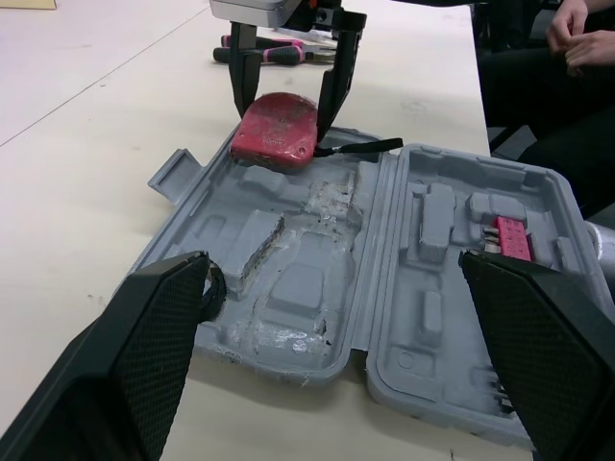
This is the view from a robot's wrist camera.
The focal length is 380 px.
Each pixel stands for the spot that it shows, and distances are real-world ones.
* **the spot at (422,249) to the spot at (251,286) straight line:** 10cm
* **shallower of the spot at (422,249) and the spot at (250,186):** the spot at (422,249)
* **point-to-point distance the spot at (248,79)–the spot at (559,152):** 75cm
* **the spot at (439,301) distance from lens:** 20cm
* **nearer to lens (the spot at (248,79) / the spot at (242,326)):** the spot at (242,326)
